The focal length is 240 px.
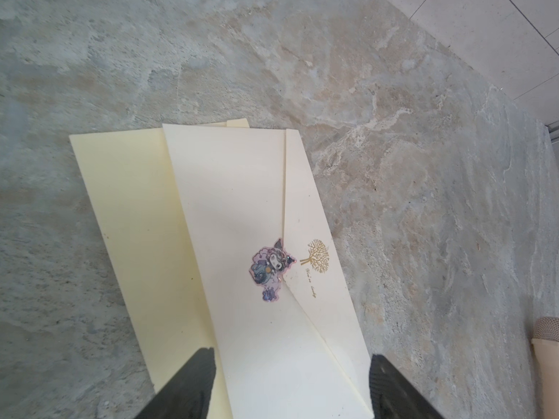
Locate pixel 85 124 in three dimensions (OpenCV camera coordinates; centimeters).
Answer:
(-11.5, -4.7, 15.3)

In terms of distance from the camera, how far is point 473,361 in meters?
0.24

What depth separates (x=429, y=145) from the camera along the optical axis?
30.0 cm

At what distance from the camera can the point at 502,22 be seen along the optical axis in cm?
38.1

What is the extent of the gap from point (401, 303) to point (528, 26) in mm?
482

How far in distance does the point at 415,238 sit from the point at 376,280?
7.3cm

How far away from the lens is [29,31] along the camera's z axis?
0.15m

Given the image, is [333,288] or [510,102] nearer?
[333,288]

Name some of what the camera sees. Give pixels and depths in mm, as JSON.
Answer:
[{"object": "pale yellow paper", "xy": [125, 201], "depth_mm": 146}, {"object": "purple cartoon sticker", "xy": [271, 268], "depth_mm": 171}, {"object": "cream envelope", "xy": [256, 223], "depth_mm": 176}]

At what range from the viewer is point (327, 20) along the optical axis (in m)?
0.27

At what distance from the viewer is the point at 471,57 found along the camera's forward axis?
1.421ft

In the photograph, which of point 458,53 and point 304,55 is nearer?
point 304,55

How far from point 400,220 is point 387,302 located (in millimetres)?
81

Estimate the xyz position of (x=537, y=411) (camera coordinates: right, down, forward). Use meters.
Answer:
(0.309, 0.225, 0.261)

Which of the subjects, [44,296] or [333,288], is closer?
[44,296]

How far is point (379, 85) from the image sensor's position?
287mm

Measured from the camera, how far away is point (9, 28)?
15.0 cm
